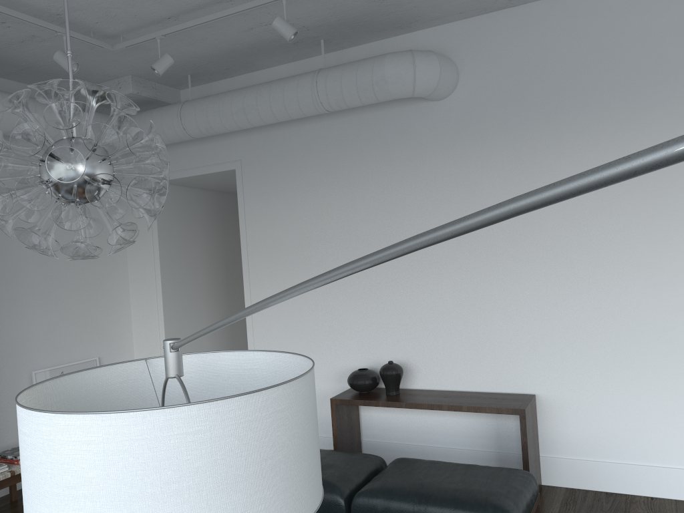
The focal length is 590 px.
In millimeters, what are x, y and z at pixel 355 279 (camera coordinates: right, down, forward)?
(106, 179, 4593)

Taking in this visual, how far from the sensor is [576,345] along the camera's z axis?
387 centimetres

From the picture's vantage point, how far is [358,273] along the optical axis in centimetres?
458

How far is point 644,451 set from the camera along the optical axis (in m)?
3.71

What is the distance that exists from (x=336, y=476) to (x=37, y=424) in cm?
263

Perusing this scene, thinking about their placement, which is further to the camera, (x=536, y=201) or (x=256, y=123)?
(x=256, y=123)

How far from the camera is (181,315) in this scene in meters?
5.74

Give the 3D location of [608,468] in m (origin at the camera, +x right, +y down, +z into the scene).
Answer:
(1.71, 1.36, 3.80)

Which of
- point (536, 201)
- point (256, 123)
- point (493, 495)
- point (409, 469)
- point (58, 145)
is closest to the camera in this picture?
point (536, 201)

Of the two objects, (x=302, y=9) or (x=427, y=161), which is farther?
(x=427, y=161)

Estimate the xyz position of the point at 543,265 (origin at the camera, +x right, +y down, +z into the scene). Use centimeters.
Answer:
(134, 6, 395)

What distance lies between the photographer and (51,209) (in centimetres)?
174

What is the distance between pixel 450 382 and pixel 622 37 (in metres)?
2.54

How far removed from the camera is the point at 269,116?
4.47 metres

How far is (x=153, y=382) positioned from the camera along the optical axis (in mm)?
1104

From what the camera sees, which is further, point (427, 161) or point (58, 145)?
point (427, 161)

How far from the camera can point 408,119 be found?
436 cm

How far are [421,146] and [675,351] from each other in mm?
2125

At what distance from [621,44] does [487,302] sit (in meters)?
1.85

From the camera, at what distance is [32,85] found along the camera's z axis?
5.64ft

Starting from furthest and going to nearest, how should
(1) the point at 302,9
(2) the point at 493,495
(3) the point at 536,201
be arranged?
(1) the point at 302,9 → (2) the point at 493,495 → (3) the point at 536,201

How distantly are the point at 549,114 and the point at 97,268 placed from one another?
4020 mm

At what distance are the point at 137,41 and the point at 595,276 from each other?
3370mm
